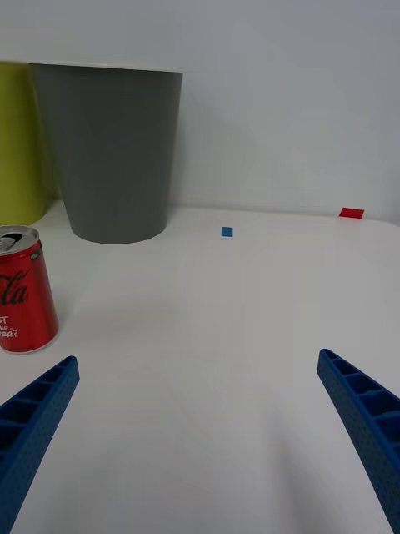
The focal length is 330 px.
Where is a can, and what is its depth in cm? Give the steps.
Pixel: (28, 314)
Edge pixels: (29, 228), (29, 351)
Apparent size = 351 - 228 = 123 px
Real size ≈ 10.9 cm
Depth = focal length × real size / apparent size = 330 × 10.9 / 123 = 29.2 cm
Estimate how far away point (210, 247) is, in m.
0.499
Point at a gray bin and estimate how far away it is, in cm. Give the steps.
Pixel: (112, 148)
Edge pixels: (95, 241), (106, 68)
Apparent size = √((106 - 95)² + (241 - 68)²) = 173 px
Real size ≈ 23.0 cm
Depth = focal length × real size / apparent size = 330 × 23.0 / 173 = 43.9 cm
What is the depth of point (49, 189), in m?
0.633
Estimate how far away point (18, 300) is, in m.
0.262
